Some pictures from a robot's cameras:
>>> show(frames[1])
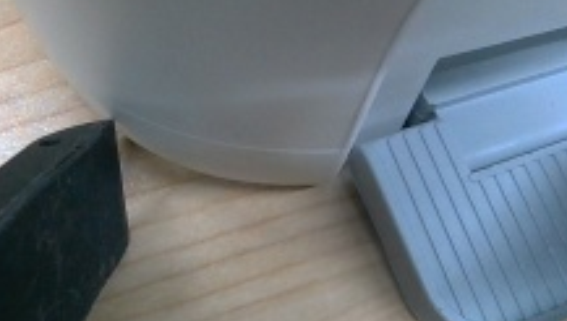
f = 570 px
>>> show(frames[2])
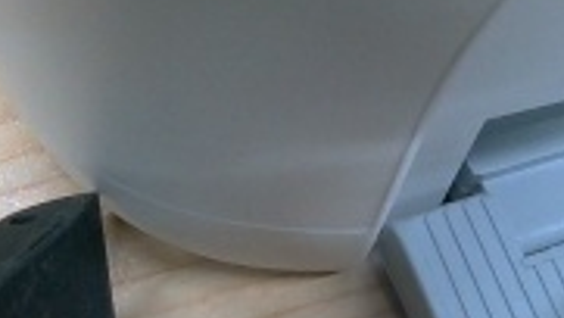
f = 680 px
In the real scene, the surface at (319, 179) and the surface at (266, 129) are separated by 0.4 in, point to point.
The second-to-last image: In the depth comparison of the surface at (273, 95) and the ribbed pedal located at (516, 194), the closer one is the surface at (273, 95).
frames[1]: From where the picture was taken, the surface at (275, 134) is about 3.3 in away.
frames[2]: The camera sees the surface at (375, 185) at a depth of 3.1 in.
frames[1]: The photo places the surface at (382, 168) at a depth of 3.8 in.
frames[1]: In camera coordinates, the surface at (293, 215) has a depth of 4.2 in.
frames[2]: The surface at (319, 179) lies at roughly 3.0 in from the camera.
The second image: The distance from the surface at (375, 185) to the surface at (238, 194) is 0.6 in.
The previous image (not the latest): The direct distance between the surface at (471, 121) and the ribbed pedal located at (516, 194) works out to 0.6 in.
